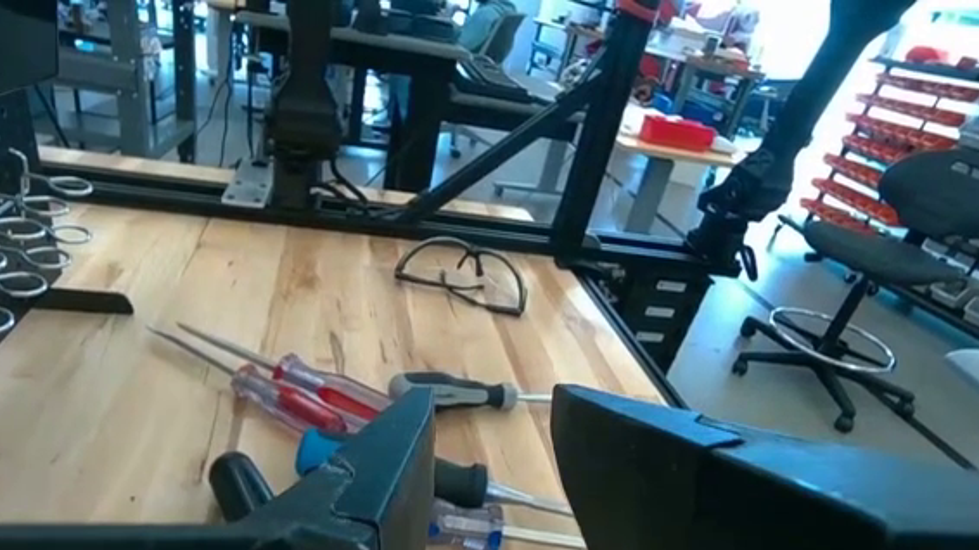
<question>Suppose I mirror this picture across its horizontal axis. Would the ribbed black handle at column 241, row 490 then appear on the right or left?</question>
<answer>Left</answer>
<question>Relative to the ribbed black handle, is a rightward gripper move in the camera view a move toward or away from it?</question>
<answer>Away from</answer>
